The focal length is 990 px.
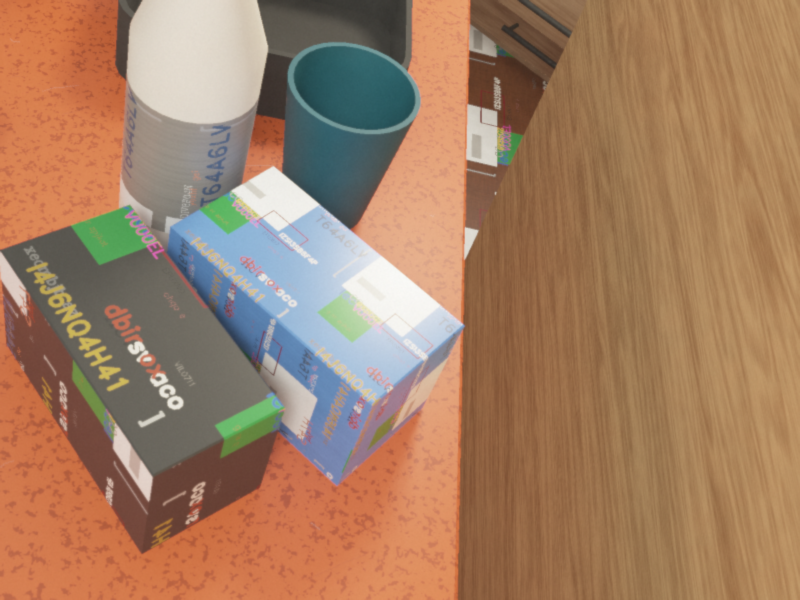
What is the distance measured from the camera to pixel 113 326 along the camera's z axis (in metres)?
0.414

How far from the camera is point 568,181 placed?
796 mm

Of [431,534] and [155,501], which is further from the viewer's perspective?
[431,534]

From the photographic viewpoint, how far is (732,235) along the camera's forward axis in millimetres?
507

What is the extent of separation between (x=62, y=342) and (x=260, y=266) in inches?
3.68

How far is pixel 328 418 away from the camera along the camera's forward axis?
449mm

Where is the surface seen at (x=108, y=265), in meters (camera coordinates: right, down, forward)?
(-0.127, -0.015, 0.433)

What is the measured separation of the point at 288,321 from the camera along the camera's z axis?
436mm

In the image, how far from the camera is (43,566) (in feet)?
1.371

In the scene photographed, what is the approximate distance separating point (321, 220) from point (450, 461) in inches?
5.41

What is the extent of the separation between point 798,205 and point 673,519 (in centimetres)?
16.9

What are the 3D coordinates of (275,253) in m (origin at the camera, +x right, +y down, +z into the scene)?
(-0.057, -0.021, 0.459)

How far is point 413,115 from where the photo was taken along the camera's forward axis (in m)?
0.521

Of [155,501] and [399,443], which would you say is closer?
[155,501]

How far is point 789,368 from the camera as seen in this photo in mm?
431

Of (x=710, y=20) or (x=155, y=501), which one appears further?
(x=710, y=20)

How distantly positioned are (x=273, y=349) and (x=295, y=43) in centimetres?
29.6
